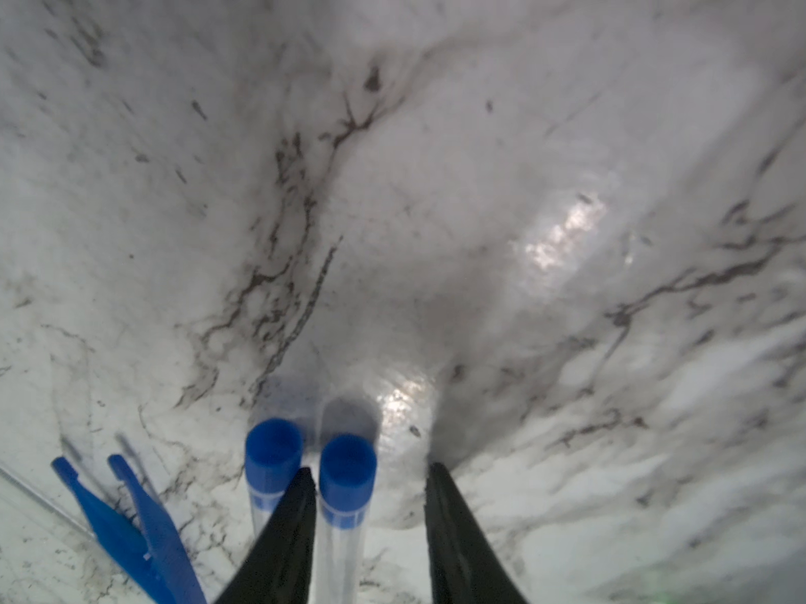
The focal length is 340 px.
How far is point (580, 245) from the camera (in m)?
0.07
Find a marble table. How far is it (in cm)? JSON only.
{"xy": [472, 211], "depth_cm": 6.7}
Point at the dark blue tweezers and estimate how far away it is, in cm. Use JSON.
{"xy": [120, 535], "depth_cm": 12.9}
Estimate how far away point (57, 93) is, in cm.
7.0
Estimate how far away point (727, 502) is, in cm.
8.7
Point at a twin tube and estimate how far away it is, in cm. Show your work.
Location: (272, 455)
Edge pixels: (245, 475), (293, 477)
Span in the image = √((293 - 245)² + (477 - 475)²) = 48 px
Real span ≈ 1.3 cm
Depth = focal length × real span / span in the image = 340 × 1.3 / 48 = 9.2 cm
